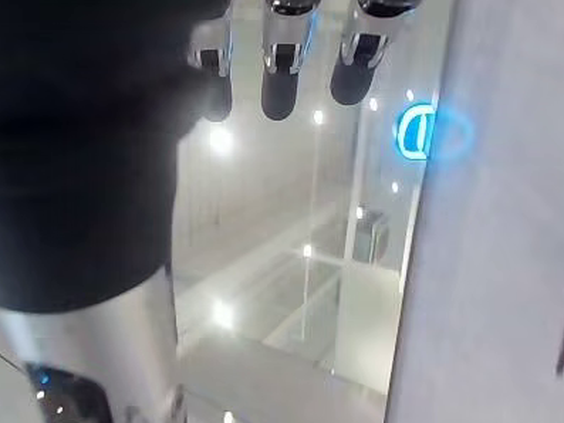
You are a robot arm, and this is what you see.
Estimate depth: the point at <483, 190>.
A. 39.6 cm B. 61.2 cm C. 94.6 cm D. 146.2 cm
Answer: A. 39.6 cm
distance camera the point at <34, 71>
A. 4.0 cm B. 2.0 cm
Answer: A. 4.0 cm
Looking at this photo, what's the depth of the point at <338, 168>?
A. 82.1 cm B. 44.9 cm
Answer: B. 44.9 cm
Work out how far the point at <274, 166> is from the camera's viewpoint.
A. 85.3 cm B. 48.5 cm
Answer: B. 48.5 cm
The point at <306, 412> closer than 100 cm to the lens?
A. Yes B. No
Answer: A. Yes
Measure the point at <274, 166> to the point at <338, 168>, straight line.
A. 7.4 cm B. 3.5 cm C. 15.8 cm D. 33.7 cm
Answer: A. 7.4 cm
